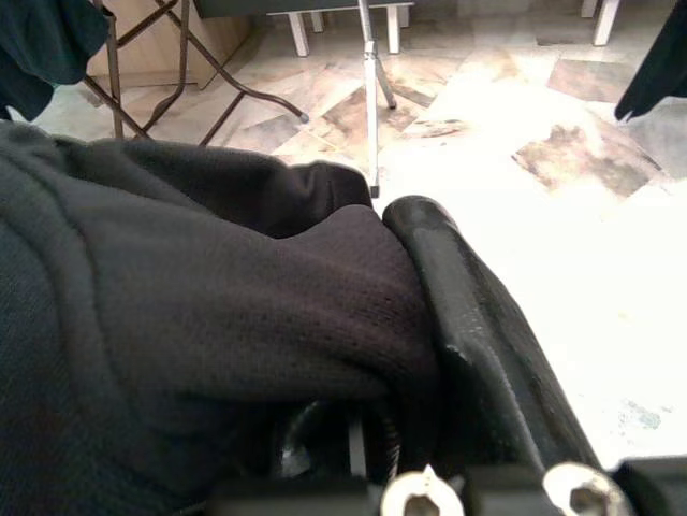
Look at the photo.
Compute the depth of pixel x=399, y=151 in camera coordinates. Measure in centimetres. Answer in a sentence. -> The depth of pixel x=399, y=151 is 127.0cm.
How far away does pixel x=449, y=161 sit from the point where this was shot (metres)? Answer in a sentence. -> Pixel x=449, y=161 has a depth from the camera of 1.198m.
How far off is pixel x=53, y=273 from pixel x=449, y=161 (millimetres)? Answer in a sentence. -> Measured in 3D, the distance from pixel x=449, y=161 to pixel x=53, y=273 is 1208mm.
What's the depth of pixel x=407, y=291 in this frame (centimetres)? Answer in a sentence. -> Pixel x=407, y=291 lies at roughly 6.3cm from the camera.
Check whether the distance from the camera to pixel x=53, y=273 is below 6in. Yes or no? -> yes
